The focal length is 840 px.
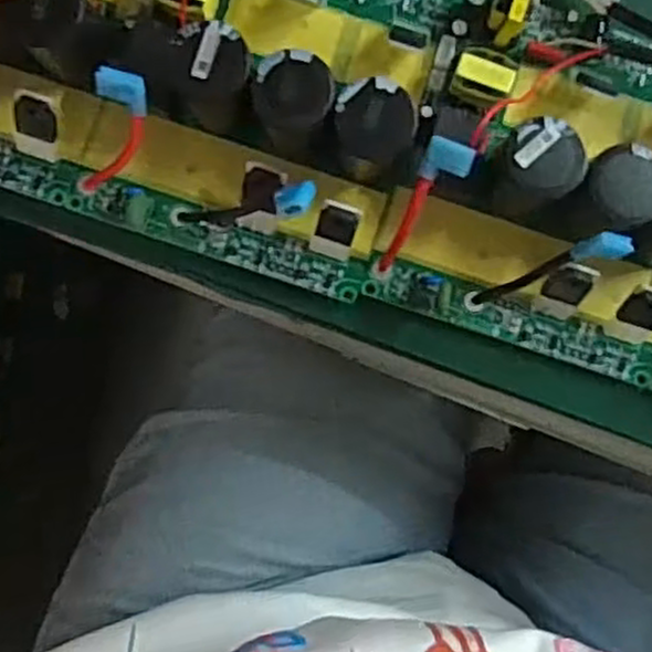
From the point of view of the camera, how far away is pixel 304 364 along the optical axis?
0.487 m

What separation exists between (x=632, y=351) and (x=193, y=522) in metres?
0.265

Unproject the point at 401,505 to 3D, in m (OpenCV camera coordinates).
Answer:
(0.046, 0.103, 0.507)

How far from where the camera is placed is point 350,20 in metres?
0.333

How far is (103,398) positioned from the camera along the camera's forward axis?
1035 mm

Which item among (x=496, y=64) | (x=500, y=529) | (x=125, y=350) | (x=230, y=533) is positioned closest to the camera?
(x=496, y=64)

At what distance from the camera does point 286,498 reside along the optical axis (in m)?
0.482

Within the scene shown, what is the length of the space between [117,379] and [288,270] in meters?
0.749

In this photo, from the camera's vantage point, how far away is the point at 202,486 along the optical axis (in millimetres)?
488

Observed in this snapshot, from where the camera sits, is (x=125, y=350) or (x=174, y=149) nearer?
(x=174, y=149)

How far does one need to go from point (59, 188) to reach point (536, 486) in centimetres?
34.2

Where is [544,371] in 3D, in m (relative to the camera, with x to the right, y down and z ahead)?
(0.091, 0.018, 0.350)

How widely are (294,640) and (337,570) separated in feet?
0.671

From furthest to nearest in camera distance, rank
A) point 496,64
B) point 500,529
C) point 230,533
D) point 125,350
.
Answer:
point 125,350 > point 500,529 > point 230,533 > point 496,64

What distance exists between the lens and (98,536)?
1.709 ft

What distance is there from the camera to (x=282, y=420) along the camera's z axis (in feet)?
1.598

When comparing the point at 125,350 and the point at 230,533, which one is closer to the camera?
the point at 230,533

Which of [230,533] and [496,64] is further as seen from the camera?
[230,533]

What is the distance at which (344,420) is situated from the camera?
483 mm

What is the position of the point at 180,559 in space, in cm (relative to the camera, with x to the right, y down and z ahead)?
(-7.9, 12.5, 48.3)

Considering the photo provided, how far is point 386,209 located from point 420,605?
0.744 ft

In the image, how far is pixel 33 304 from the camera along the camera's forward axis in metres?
0.982

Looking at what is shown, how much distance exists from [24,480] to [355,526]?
62.5 cm
